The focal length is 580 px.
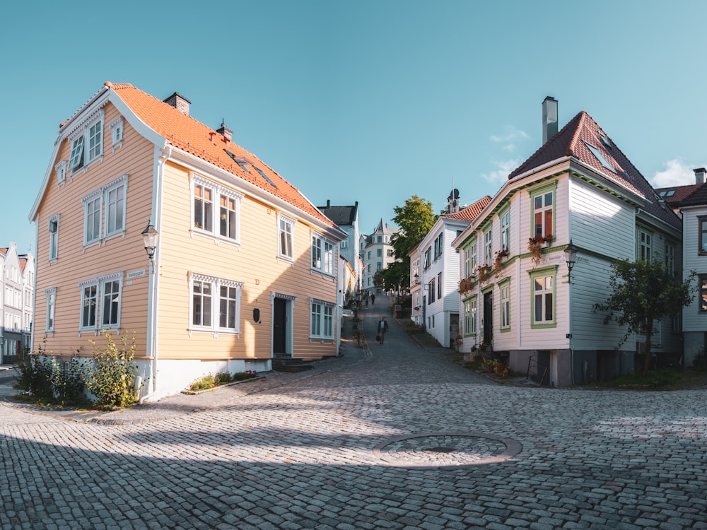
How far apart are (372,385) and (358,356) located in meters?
10.7

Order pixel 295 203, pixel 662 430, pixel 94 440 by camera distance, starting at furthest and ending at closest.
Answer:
pixel 295 203
pixel 94 440
pixel 662 430

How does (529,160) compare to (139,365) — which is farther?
(529,160)

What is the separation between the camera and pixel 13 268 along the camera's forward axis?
192 ft

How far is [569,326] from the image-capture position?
62.4ft

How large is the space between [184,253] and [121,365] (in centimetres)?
402

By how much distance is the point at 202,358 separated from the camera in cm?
1898

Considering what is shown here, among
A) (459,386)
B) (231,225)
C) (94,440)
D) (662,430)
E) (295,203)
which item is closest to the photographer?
(662,430)

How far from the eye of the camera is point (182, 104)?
26.0m

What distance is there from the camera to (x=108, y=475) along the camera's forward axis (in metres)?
8.58

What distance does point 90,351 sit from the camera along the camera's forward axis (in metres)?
20.7

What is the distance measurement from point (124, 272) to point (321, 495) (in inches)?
557

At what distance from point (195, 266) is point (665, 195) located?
3509cm

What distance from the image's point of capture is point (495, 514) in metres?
6.02

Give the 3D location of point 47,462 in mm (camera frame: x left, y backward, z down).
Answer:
(5059, -9617, 3262)

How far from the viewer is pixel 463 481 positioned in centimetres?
733

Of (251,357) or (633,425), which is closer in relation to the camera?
(633,425)

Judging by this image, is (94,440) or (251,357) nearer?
(94,440)

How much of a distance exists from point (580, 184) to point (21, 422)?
18.3m

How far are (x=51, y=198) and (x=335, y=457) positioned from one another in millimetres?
22126

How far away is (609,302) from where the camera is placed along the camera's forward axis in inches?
790

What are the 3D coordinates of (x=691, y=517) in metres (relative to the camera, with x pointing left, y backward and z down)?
(-3.24, -5.60, 2.43)

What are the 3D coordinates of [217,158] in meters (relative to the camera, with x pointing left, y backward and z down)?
(4.89, -20.95, -3.83)
